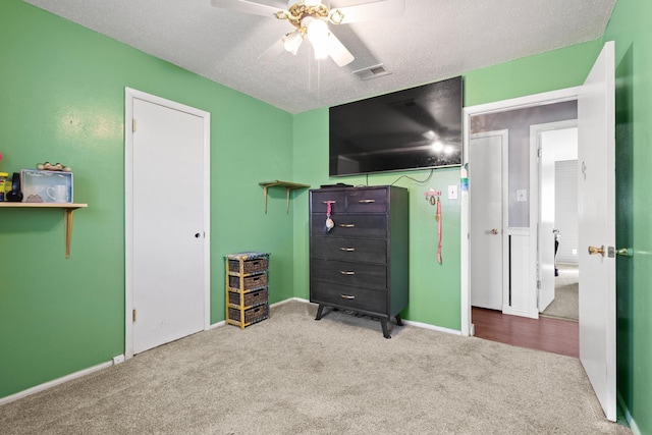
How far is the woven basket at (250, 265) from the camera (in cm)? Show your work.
Edge pixels: (228, 267), (268, 265)
Real size: about 38.7 cm
Size in the image = sqrt((268 - 228)^2 + (267 - 265)^2) = 40 px
Focal length: about 300 px
Depth = focal length * real size / size in the image = 300 * 38.7 / 40 = 290.2 cm
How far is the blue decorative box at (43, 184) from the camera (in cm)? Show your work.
Edge pixels: (20, 185), (73, 187)
Real size: about 32.2 cm
Size in the image = sqrt((73 - 20)^2 + (187 - 185)^2) = 53 px
Depth = focal length * real size / size in the image = 300 * 32.2 / 53 = 182.3 cm
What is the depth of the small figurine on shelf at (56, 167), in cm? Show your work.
Edge pixels: (36, 166), (71, 168)
Real size: about 21.4 cm
Size in the image = sqrt((71 - 36)^2 + (168 - 166)^2) = 35 px
Depth = focal length * real size / size in the image = 300 * 21.4 / 35 = 183.4 cm
